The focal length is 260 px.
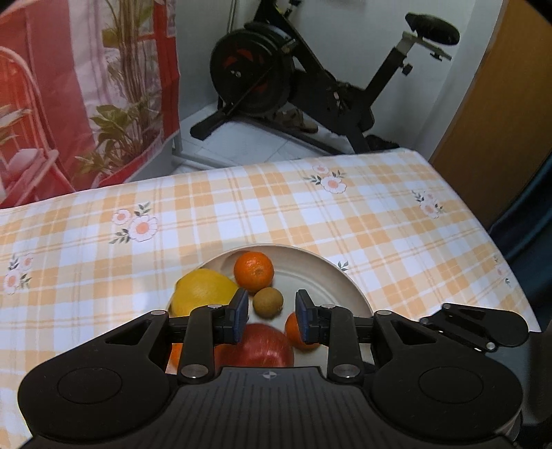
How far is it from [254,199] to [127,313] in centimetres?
20.7

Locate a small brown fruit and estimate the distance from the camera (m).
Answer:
(267,302), 0.225 m

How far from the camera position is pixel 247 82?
108.2 centimetres

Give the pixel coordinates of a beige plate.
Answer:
(345, 287)

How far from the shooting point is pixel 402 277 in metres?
0.29

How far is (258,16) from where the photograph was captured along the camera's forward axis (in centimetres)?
82.6

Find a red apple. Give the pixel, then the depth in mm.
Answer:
(262,349), 163 mm

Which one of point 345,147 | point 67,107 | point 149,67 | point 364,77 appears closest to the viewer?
point 67,107

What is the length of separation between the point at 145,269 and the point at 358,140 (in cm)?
107.9

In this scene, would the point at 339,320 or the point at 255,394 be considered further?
the point at 339,320

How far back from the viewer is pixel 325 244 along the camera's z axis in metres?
0.30

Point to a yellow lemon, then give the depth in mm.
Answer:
(200, 294), 190 mm

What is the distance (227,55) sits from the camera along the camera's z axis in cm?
101.8

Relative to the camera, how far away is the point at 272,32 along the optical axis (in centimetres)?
85.0

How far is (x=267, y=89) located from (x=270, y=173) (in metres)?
0.93

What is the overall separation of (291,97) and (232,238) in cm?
105.3

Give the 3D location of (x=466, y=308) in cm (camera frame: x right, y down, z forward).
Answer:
(16.3, 6.2, 16.2)

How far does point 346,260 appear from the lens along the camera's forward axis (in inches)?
11.52

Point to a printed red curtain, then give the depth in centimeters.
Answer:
[86, 86], 41.7 centimeters

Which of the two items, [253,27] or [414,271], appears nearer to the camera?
[414,271]

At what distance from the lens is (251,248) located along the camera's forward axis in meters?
0.26

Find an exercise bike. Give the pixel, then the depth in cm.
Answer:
(311, 86), 98.7 cm

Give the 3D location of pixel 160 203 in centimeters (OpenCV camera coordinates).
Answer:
(-14.1, -3.9, 31.0)
